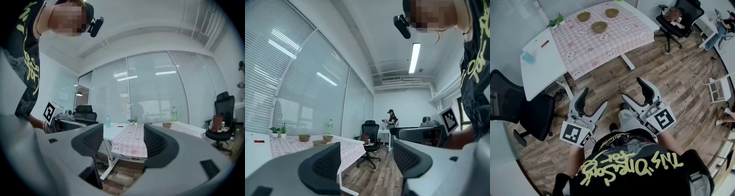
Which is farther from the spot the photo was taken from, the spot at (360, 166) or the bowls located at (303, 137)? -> the spot at (360, 166)
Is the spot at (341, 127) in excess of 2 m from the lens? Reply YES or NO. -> NO
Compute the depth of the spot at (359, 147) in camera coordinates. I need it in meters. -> 0.59 m
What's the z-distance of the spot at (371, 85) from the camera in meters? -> 3.31 m
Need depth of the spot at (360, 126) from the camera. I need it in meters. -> 2.01 m
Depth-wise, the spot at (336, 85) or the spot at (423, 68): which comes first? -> the spot at (336, 85)
